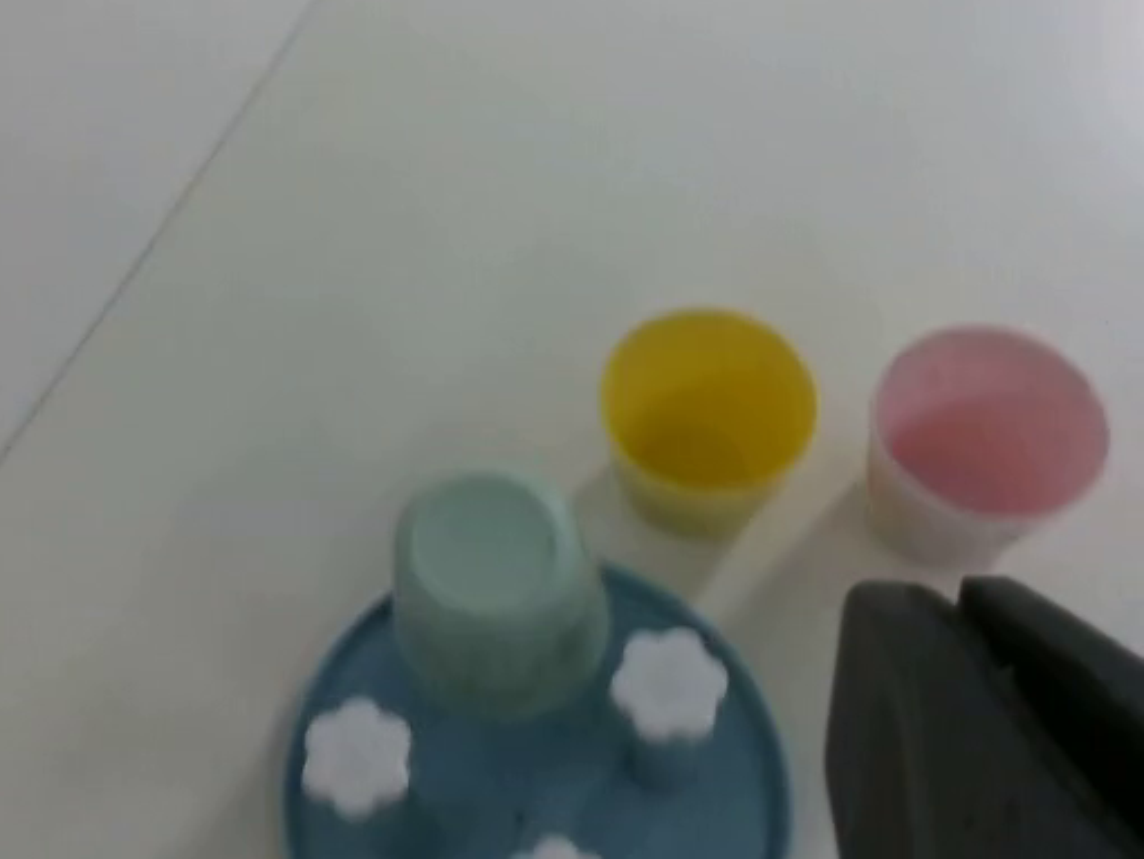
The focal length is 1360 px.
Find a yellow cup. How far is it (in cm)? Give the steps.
Location: (707, 398)
Endpoints: (629, 492), (773, 331)
Apparent span = √((773 − 629)² + (492 − 331)²) = 216 px
Actual span ≈ 8.2 cm
Depth = focal length × actual span / apparent span = 1360 × 8.2 / 216 = 51.6 cm
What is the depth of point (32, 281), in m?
0.633
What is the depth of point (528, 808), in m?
0.514
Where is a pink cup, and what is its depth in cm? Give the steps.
Location: (988, 427)
Endpoints: (988, 328), (988, 557)
Apparent span = 557 − 328 = 229 px
Actual span ≈ 8.9 cm
Depth = focal length × actual span / apparent span = 1360 × 8.9 / 229 = 52.9 cm
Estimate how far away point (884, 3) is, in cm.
70.6
